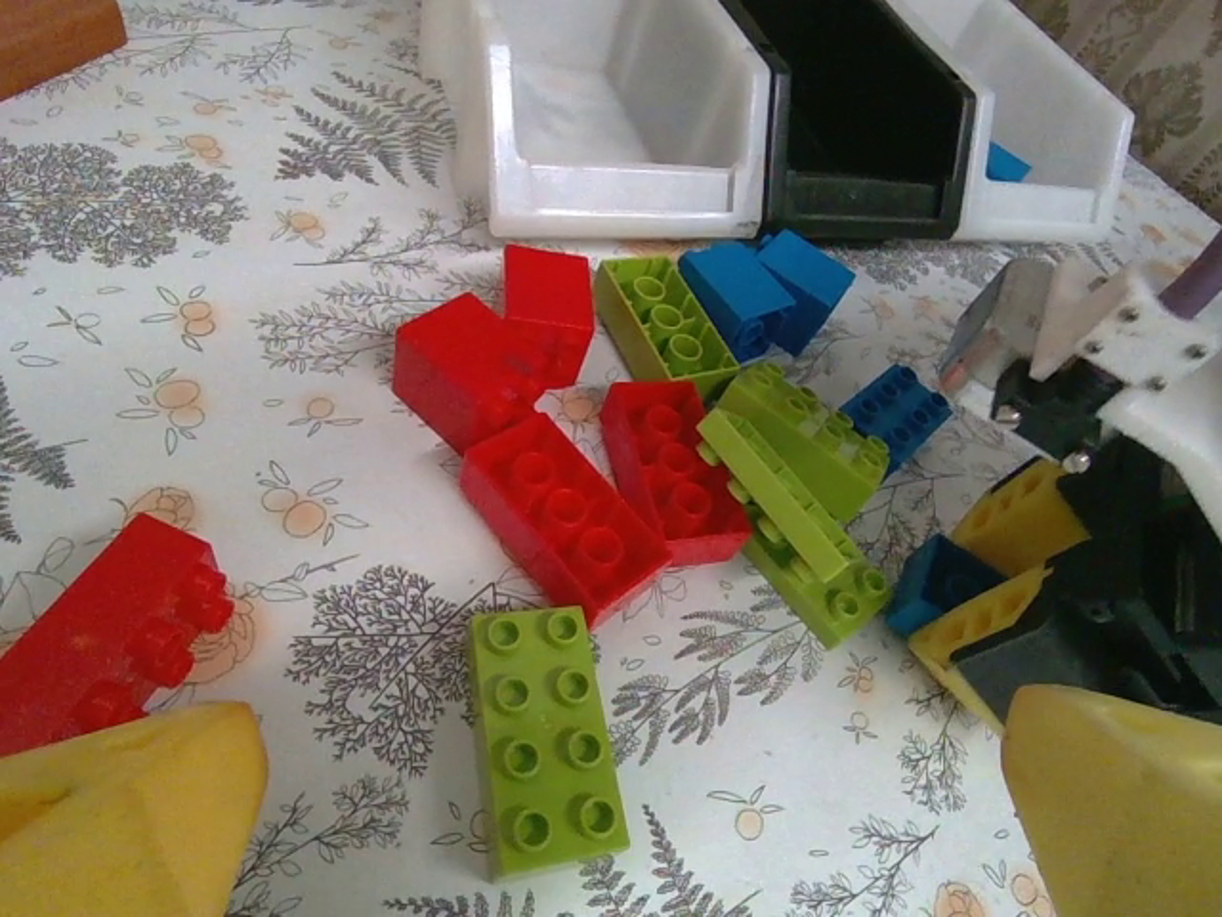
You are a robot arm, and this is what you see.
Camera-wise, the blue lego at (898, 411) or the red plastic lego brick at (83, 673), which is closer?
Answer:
red plastic lego brick
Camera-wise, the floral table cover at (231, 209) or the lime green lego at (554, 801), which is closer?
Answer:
lime green lego
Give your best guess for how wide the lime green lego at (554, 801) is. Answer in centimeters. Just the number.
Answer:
3.2
